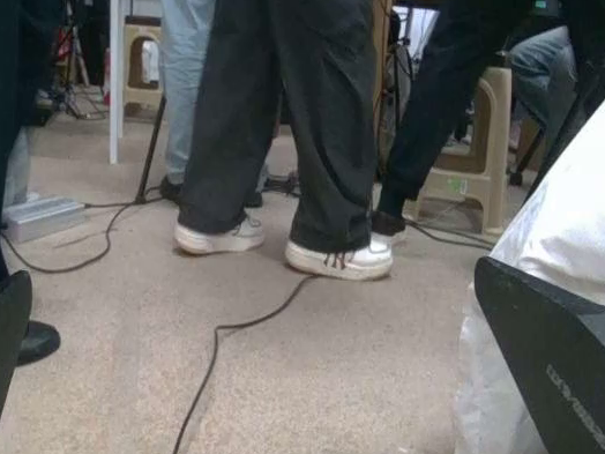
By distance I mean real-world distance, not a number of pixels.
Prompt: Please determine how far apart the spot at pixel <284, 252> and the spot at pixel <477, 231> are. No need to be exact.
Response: 0.7 m

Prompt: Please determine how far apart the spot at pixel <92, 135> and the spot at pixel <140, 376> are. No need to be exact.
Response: 1.8 m

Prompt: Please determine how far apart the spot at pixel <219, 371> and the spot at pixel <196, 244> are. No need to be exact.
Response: 0.5 m

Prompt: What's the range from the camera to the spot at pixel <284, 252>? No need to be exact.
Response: 1.6 m

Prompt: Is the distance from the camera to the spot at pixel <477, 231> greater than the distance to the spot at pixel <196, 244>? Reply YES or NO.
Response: YES

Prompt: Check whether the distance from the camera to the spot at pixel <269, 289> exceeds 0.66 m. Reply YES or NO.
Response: YES

